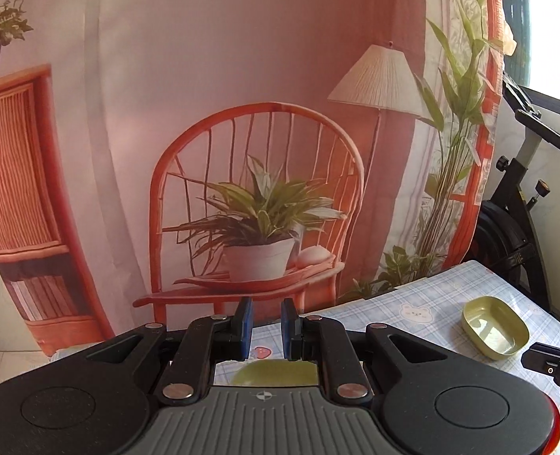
From this vantage point, how far off is point (347,181), in centimetres? -> 57
depth from camera for point (51,134)
Use centimetres. -> 32
Find the distance between point (254,359) and the camera. Use centimetres. -> 40
I'd like to know the distance between point (160,272) and point (315,221). Use centimetres. -> 31
Between point (263,250) and point (254,359), what's the distance, in centimetres? -> 22
How much distance separates the camera from point (278,156), in centimetres? -> 49
Compute the depth of point (263,250) in camera coordinates. Use centimetres. -> 56
Quick one: depth of point (315,221), in centimetres? -> 58
